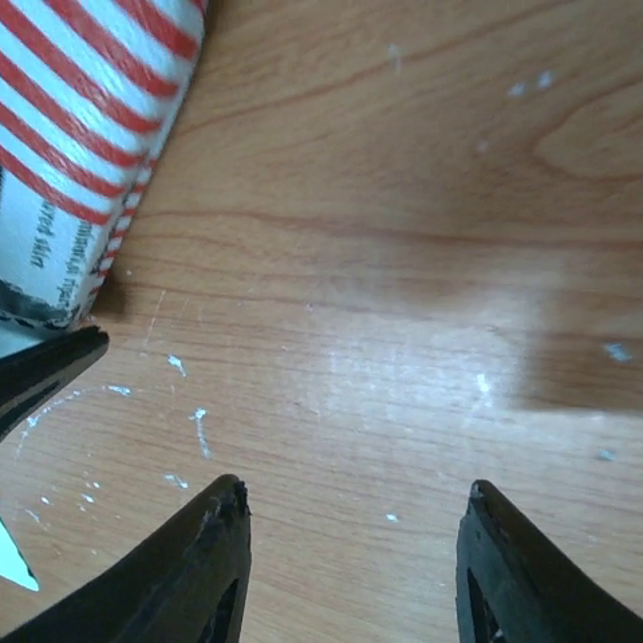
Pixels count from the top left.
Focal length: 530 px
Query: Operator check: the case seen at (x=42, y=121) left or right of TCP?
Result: Left.
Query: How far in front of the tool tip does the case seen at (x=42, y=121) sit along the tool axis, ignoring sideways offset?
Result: 0.030 metres.
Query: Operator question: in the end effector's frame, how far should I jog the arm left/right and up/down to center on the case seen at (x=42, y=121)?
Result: 0.058 metres to the left and 0.061 metres up.
